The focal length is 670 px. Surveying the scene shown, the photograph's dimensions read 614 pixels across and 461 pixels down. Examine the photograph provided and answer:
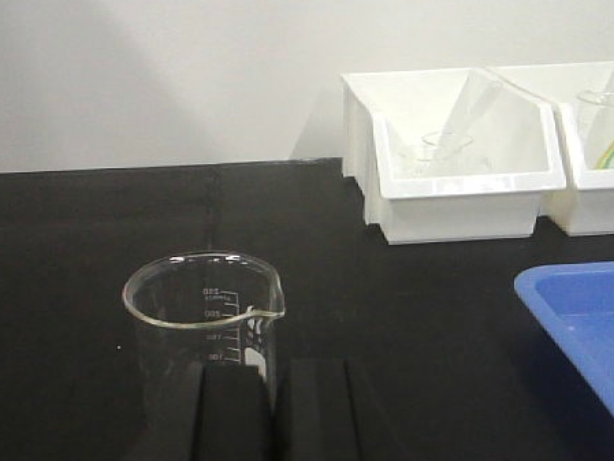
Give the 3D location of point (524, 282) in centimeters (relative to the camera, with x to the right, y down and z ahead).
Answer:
(15.0, 3.6, 47.5)

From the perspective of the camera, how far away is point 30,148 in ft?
2.592

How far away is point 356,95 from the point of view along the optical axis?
65.0cm

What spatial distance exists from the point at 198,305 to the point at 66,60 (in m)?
0.506

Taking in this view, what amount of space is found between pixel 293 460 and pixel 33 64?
76.7 centimetres

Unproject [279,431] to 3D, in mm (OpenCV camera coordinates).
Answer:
(-4, 28, 94)

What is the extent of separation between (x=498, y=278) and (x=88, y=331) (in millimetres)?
319

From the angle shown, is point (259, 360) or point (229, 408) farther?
point (259, 360)

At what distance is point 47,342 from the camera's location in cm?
46.3

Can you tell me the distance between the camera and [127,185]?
0.756 meters

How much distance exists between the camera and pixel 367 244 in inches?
23.86

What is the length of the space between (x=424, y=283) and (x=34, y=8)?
1.714ft

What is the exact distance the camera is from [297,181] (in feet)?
2.496

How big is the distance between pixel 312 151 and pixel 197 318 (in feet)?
1.636

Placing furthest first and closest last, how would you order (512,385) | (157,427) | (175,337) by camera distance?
(512,385) > (175,337) > (157,427)

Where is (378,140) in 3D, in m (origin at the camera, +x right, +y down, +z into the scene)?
(0.060, -0.076, 0.574)

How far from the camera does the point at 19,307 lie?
508 millimetres

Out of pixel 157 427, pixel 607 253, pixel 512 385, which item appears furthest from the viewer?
pixel 607 253

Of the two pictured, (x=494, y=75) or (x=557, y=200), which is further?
(x=494, y=75)

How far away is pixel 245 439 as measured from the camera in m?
0.092

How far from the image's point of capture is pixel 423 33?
2.612ft

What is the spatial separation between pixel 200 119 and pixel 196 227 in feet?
0.679

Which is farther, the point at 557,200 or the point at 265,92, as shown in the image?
the point at 265,92
